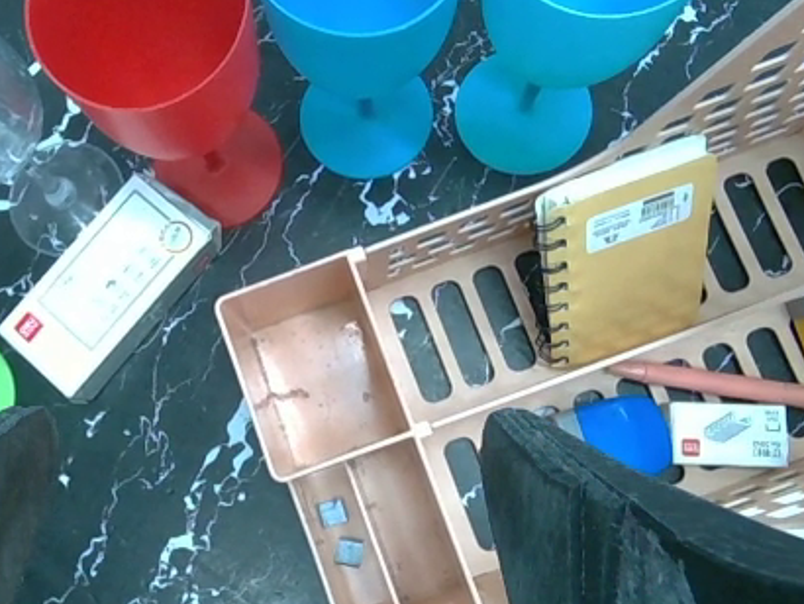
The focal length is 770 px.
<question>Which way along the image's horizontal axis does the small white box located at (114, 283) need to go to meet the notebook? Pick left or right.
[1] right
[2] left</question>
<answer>1</answer>
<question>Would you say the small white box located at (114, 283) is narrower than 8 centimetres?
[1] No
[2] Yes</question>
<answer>2</answer>
